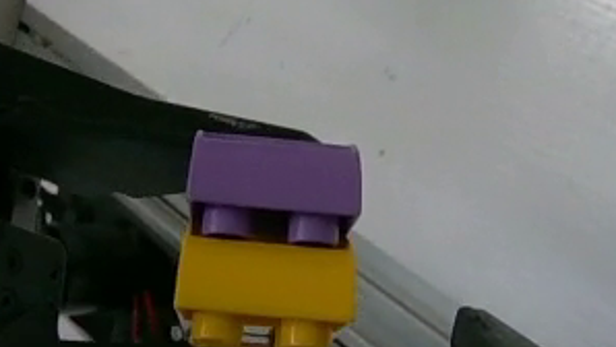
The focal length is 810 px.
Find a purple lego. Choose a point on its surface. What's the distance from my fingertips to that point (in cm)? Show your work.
Where the fingertips would meet: pixel (252, 325), depth ~ 14.9 cm
Purple lego: pixel (288, 191), depth ~ 15.0 cm
Forward = object depth - fingertip depth = 15.0 - 14.9 = 0.1 cm
Right of the fingertips ~ 0.7 cm
Down from the fingertips ~ -2.5 cm
Distance = sqrt(forward**2 + right**2 + down**2) = sqrt(0.1**2 + 0.7**2 + (-2.5)**2) = 2.6 cm
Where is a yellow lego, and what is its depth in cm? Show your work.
Pixel: (247, 294)
Edges: (175, 291), (357, 303)
Apparent size = sqrt((357 - 175)**2 + (303 - 291)**2) = 182 px
Actual size ~ 3.3 cm
Distance = focal length * actual size / apparent size = 810 * 3.3 / 182 = 14.7 cm
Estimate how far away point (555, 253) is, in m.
0.356
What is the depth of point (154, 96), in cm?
56.6
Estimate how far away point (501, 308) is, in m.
0.376
